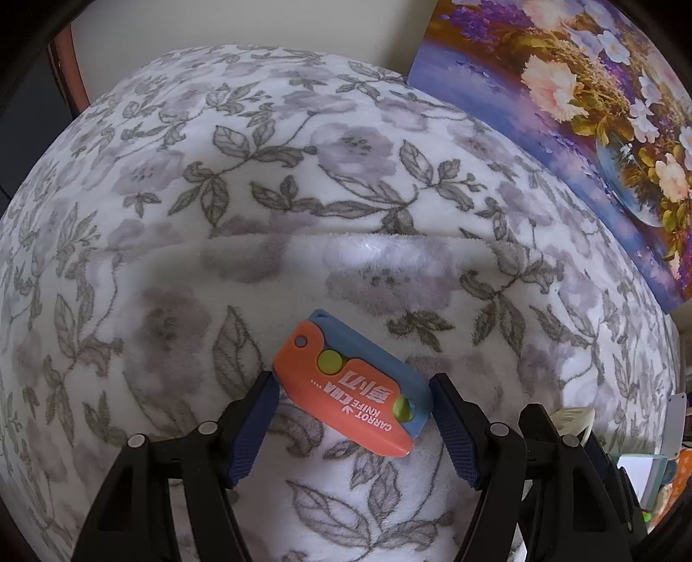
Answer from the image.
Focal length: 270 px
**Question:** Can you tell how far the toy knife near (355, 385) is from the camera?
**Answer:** 10.0 cm.

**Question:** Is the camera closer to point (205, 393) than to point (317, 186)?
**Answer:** Yes.

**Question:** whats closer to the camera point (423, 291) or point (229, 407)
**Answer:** Point (229, 407).

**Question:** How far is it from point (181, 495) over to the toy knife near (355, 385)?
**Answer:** 11.4 cm.

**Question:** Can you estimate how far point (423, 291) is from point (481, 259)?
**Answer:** 4.6 cm.

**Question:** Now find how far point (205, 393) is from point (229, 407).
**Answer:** 4.3 cm.

